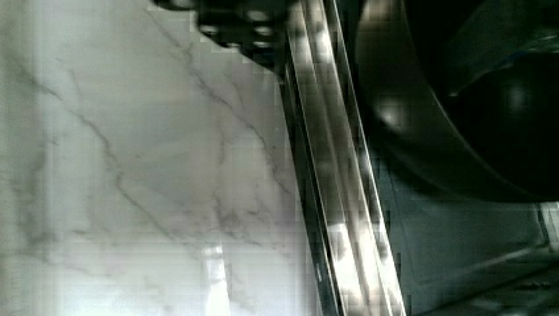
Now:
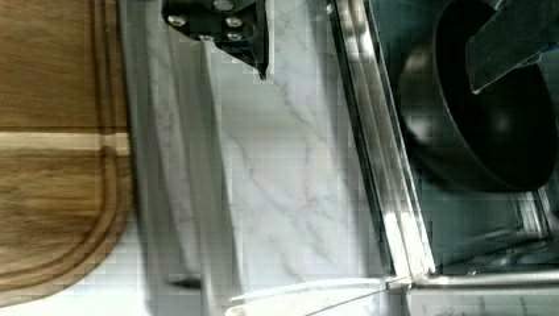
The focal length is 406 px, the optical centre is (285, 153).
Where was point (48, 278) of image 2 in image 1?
out of view
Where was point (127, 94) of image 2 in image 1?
out of view
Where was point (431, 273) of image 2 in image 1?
out of view
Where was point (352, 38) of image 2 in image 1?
out of view
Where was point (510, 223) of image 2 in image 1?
[531, 240]
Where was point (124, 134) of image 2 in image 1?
out of view
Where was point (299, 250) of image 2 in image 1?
[199, 298]
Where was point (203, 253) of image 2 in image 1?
out of view
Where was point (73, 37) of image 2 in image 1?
out of view
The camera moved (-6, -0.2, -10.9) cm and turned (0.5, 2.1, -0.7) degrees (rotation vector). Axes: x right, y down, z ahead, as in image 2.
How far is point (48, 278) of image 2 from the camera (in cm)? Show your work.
In image 1: out of view, so can't triangulate
Estimated depth ≈ 20.2 cm
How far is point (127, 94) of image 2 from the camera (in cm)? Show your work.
In image 1: out of view, so can't triangulate
Estimated depth ≈ 25.0 cm
